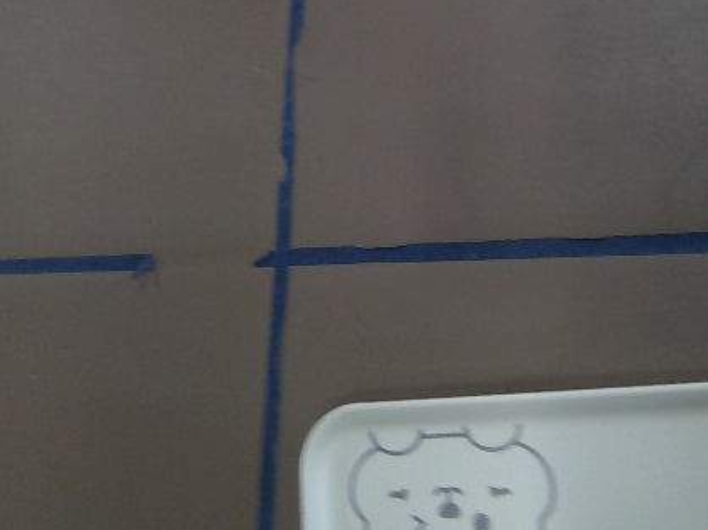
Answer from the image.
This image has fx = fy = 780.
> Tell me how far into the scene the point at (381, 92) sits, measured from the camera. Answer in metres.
0.439
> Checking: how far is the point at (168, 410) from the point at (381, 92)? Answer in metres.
0.219
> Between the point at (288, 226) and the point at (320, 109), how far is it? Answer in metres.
0.071
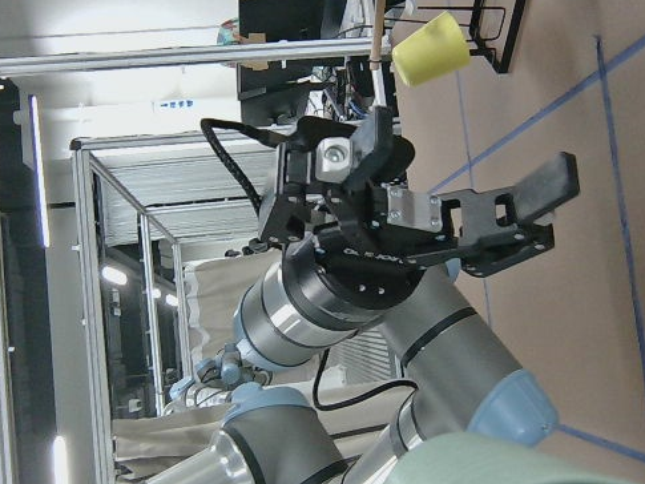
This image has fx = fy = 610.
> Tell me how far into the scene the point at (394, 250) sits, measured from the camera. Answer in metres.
0.379
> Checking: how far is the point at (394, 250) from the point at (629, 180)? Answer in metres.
0.355
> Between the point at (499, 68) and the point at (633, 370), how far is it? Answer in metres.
0.447
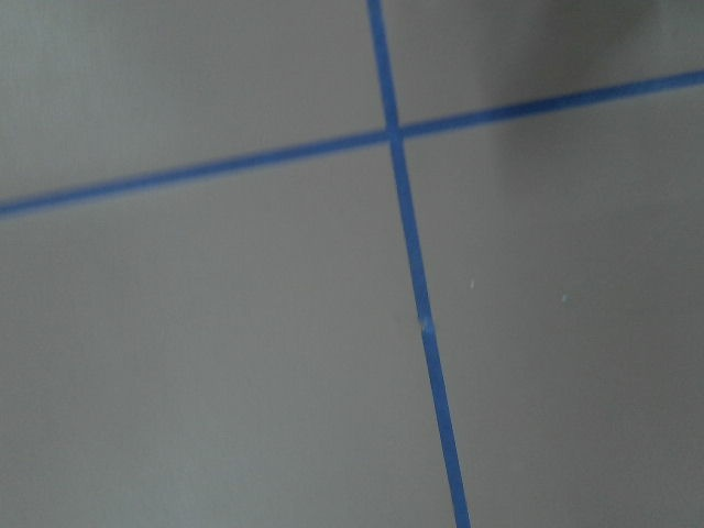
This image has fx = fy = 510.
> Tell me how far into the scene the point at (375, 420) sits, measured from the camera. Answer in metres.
0.367
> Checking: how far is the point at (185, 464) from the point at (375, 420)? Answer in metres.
0.142
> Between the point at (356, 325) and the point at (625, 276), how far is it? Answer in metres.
0.191
